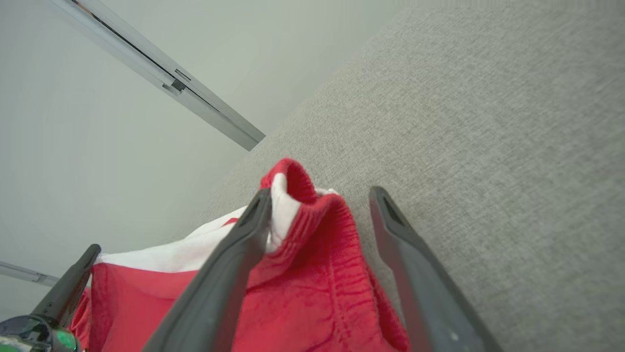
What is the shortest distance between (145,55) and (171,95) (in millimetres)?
93

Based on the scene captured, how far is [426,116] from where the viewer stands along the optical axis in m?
0.145

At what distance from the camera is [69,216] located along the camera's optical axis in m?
0.726

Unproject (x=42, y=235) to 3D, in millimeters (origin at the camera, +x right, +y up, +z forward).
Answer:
(-899, -202, 756)

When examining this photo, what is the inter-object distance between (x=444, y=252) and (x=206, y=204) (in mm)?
308

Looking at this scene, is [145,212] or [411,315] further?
[145,212]

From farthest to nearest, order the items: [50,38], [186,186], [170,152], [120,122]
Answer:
[186,186] → [170,152] → [120,122] → [50,38]

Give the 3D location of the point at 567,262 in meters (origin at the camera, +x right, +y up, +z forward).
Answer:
(0.083, -0.028, 0.074)

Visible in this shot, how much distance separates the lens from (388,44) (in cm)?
23.1

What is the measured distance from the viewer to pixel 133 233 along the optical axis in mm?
813

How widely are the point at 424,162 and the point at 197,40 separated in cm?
55.6

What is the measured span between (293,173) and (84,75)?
65.9 cm

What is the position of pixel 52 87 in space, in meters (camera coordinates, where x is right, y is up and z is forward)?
(-0.580, 0.196, 0.506)

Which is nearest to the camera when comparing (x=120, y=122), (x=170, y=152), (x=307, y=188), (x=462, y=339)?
(x=462, y=339)

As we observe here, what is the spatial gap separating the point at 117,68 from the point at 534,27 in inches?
26.97

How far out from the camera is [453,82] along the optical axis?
145mm

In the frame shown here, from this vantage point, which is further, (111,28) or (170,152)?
(170,152)

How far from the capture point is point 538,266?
79 mm

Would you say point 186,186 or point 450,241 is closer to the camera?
point 450,241

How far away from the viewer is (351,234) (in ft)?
0.389

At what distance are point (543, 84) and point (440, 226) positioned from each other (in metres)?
0.083

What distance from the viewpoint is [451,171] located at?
0.116m

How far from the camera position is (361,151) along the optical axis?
16.6cm
